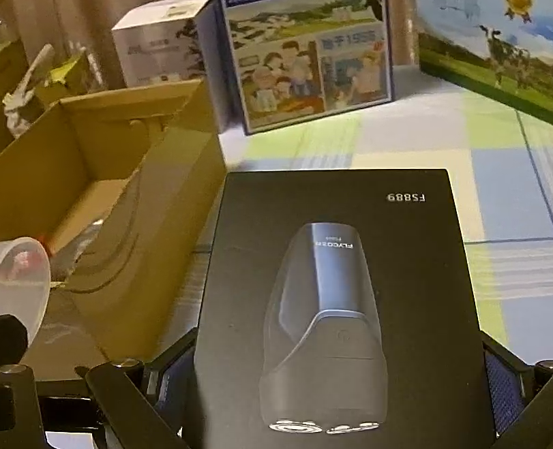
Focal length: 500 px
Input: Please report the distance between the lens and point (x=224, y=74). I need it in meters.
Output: 0.712 m.
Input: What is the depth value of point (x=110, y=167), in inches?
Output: 26.2 in.
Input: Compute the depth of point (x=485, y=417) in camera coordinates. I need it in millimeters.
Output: 101 mm.
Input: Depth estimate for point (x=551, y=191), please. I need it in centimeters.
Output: 50.0 cm.
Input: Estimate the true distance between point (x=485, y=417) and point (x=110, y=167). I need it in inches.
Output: 25.2 in.
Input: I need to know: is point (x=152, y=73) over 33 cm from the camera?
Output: Yes.
